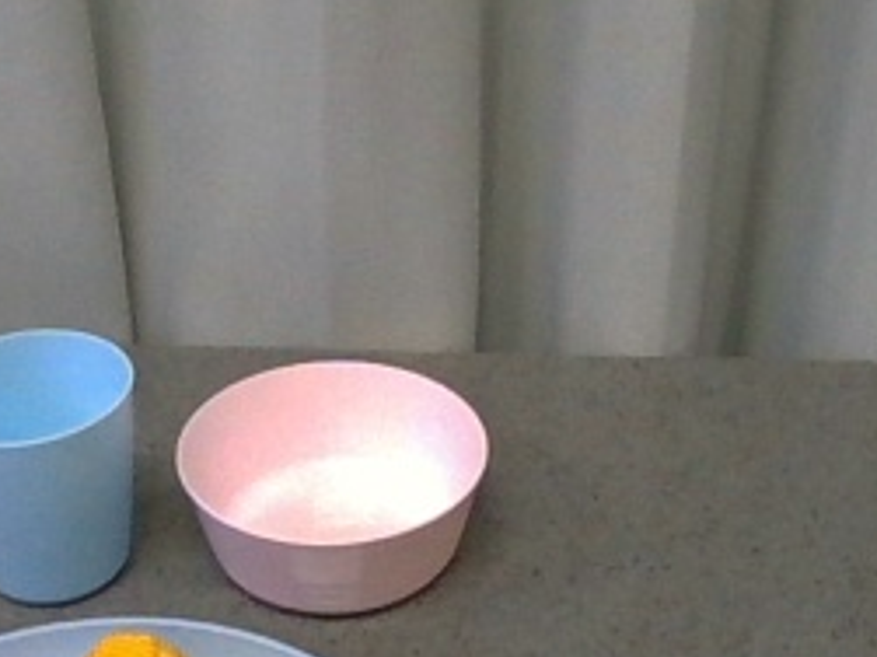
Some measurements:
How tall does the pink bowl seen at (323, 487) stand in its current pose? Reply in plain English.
It's 4.4cm tall.
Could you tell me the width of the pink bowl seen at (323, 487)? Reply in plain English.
Probably around 11.3cm.
